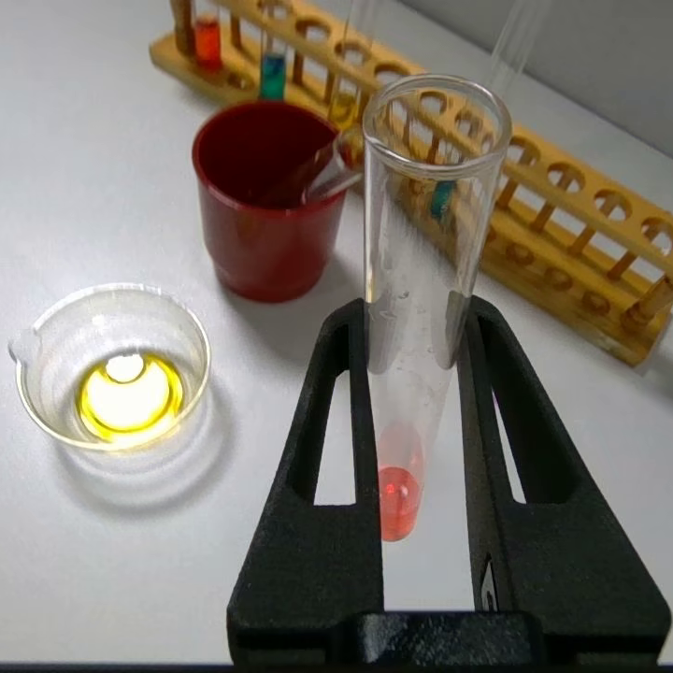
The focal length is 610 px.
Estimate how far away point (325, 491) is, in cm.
31.8
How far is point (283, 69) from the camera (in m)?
0.412
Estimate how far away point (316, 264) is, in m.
0.352
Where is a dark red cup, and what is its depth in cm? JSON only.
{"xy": [264, 136], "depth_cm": 34.0}
